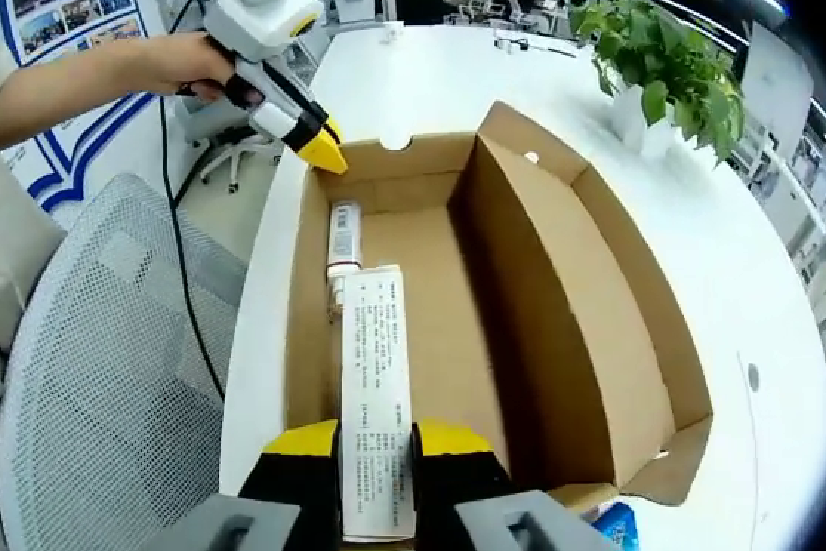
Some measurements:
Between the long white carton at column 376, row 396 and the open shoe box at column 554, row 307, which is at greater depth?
The open shoe box is further.
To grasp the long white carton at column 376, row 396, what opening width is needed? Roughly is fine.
Maybe 3 cm.
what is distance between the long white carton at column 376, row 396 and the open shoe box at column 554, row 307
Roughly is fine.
approx 12 cm
